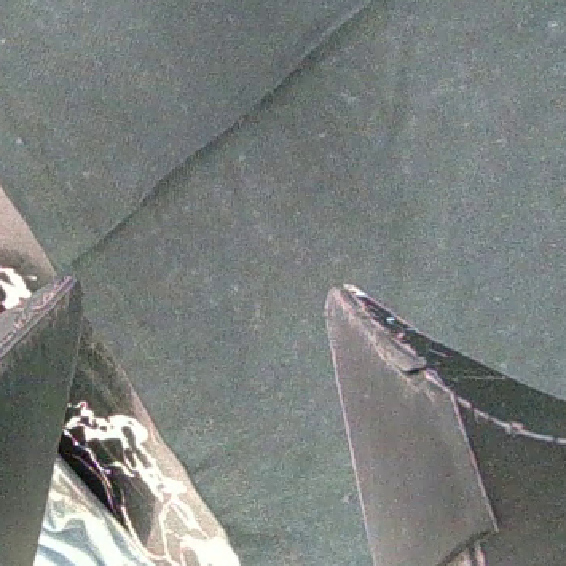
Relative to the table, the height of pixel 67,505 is 0.027 m.
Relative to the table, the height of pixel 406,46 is 0.000 m.
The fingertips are 0.077 m off the table.
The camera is 0.207 m above the table.
